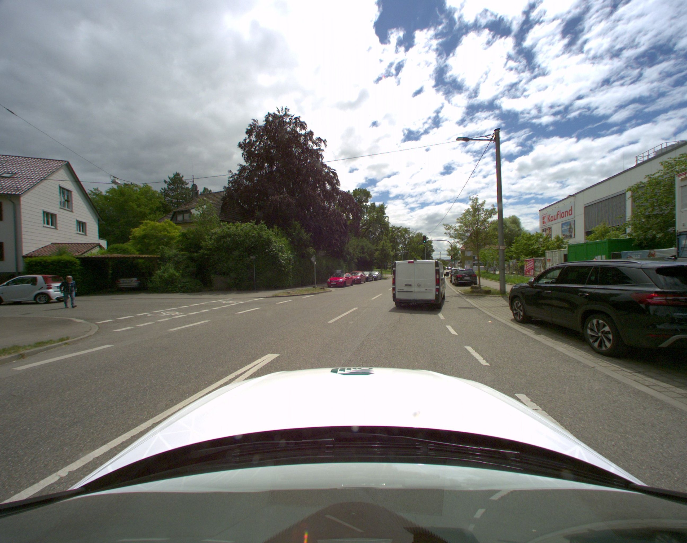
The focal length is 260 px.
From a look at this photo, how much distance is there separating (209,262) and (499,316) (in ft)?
68.7

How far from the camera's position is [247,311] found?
10.8 metres

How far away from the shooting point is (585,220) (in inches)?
1366

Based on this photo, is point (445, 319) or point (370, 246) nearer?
point (445, 319)

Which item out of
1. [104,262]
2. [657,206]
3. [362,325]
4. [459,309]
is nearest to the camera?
[362,325]

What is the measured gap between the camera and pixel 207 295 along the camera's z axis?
17.9m

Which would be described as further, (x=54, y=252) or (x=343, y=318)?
(x=54, y=252)

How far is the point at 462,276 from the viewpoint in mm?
21299

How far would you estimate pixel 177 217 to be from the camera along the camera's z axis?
29.1 m

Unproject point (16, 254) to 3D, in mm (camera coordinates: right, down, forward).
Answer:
(-24562, -1159, 19018)

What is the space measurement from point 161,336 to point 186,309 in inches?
224

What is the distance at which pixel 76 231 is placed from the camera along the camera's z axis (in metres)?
25.1

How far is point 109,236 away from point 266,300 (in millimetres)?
40813

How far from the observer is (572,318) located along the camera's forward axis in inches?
204

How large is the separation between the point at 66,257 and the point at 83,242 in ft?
40.5

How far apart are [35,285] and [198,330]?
14.0 m

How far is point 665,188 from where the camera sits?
50.0 feet

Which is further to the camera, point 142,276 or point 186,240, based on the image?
point 186,240

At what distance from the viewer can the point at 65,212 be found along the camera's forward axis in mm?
23556

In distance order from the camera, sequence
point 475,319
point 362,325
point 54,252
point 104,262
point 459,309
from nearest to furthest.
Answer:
point 362,325, point 475,319, point 459,309, point 54,252, point 104,262

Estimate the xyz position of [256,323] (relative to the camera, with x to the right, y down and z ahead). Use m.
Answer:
(-2.78, 1.60, 7.77)

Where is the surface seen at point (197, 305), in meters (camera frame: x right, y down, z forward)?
(-7.92, 1.82, 13.47)

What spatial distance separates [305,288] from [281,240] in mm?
5098
